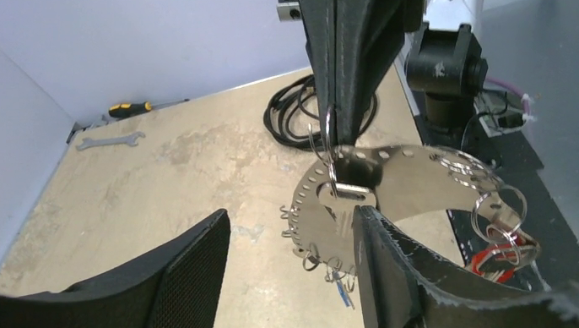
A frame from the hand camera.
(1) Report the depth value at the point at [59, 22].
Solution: 712 mm
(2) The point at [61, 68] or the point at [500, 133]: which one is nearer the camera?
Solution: the point at [500, 133]
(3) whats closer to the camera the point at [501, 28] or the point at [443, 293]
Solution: the point at [443, 293]
